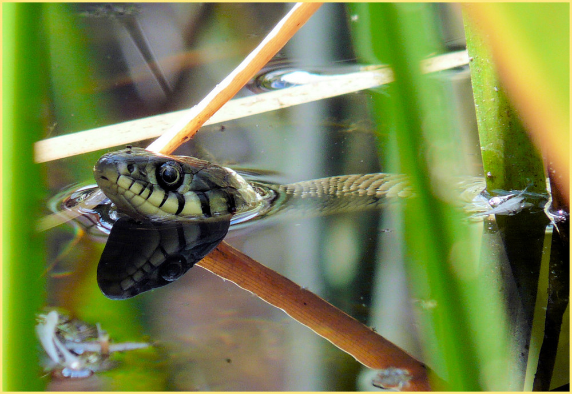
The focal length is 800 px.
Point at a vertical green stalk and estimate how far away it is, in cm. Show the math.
Location: (432, 212)
Endpoints: (392, 6), (475, 389)
Span in the image = sqrt((475 - 392)**2 + (389 - 6)**2) = 392 px
Actual span ~ 6.0 cm
Depth = focal length * actual span / span in the image = 800 * 6.0 / 392 = 12.2 cm
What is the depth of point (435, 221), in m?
0.123
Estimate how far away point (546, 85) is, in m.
0.121
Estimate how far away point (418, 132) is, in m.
0.120
